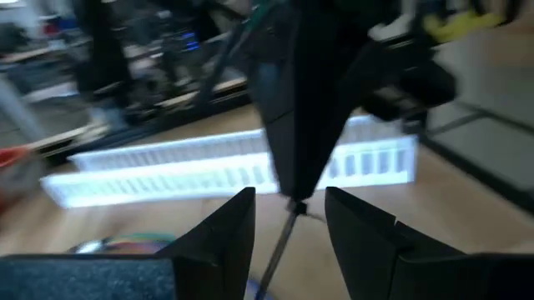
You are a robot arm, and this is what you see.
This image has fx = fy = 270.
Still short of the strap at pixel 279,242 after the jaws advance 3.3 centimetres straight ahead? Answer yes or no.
Yes

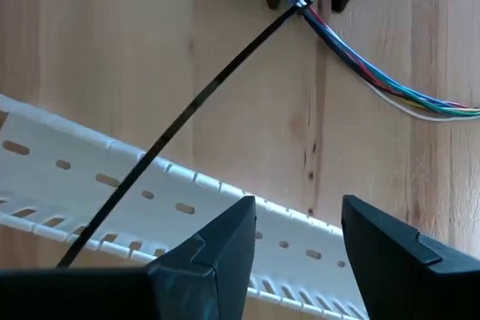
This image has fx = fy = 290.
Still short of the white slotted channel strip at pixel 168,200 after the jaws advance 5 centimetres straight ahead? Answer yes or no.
Yes

